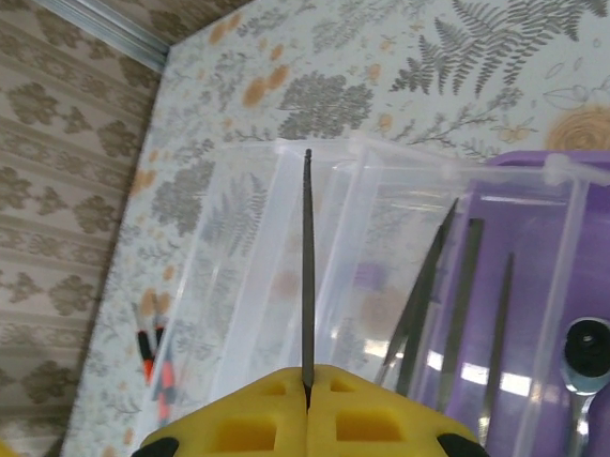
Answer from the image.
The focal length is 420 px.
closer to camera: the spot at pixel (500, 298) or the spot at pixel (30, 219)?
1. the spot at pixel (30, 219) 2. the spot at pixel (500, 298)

2

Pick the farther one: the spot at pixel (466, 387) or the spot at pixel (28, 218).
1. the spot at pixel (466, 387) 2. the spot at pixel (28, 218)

2

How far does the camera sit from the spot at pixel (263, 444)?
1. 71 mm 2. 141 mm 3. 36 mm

1

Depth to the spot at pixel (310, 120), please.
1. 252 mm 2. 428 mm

2

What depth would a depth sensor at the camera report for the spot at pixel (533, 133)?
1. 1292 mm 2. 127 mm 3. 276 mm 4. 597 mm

3

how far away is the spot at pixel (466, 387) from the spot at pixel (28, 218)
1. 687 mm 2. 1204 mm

1

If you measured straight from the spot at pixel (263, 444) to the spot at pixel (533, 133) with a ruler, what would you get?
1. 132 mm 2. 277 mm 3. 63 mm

2

